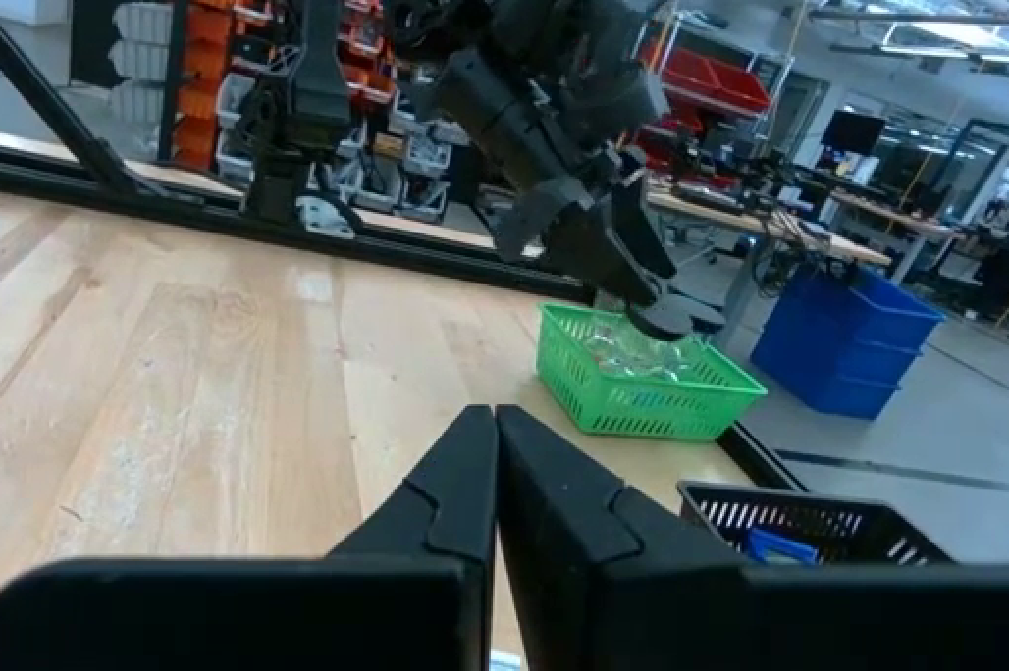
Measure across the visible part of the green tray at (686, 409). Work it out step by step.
Physical size ≈ 16.6 cm
Edges: (537, 362), (756, 399)
Apparent size = sqrt((756 - 537)^2 + (399 - 362)^2) = 222 px
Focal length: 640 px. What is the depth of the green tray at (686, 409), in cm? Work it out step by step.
Distance = focal length * physical size / apparent size = 640 * 16.6 / 222 = 47.9 cm
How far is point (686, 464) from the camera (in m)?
0.466
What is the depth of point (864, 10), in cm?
445.1
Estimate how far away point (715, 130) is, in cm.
442.8
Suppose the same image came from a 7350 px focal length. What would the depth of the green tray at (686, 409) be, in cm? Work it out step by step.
Distance = focal length * physical size / apparent size = 7350 * 16.6 / 222 = 549.6 cm
